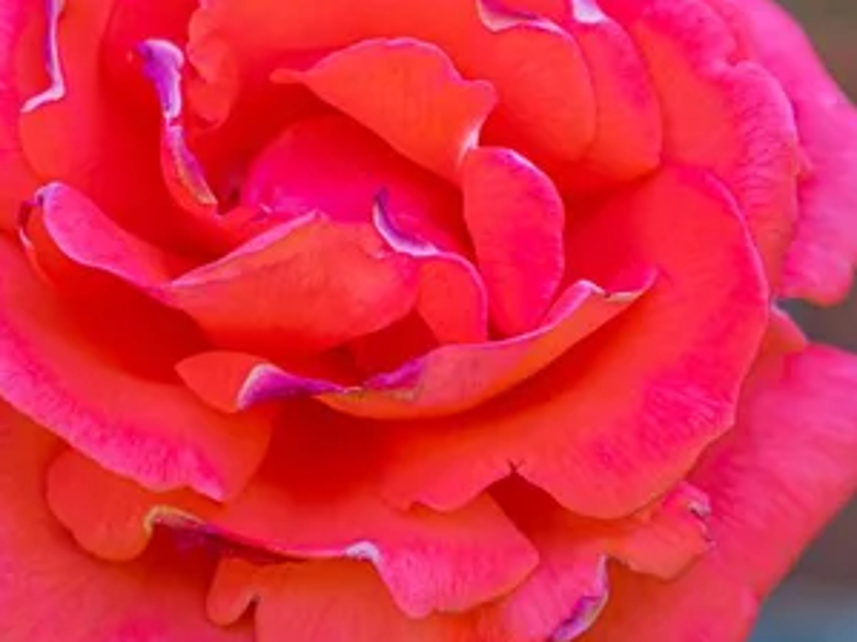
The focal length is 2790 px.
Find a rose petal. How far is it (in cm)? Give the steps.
Position in the image: (308, 520)
Opposite edges: (50, 480), (531, 554)
Span in pixels = √((531 − 50)² + (554 − 480)²) = 487 px
Real span ≈ 5.0 cm
Distance from the camera = focal length × real span / span in pixels = 2790 × 5.0 / 487 = 28.6 cm
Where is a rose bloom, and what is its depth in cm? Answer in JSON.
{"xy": [342, 296], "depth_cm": 28.8}
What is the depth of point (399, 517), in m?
0.290
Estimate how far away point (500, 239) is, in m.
0.298
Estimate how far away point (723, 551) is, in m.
0.299
